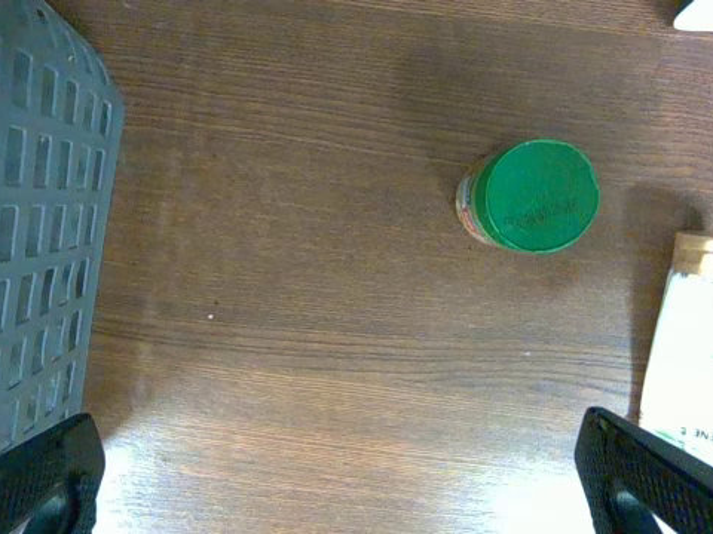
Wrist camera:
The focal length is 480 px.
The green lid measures seven centimetres across.
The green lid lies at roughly twenty-eight centimetres from the camera.
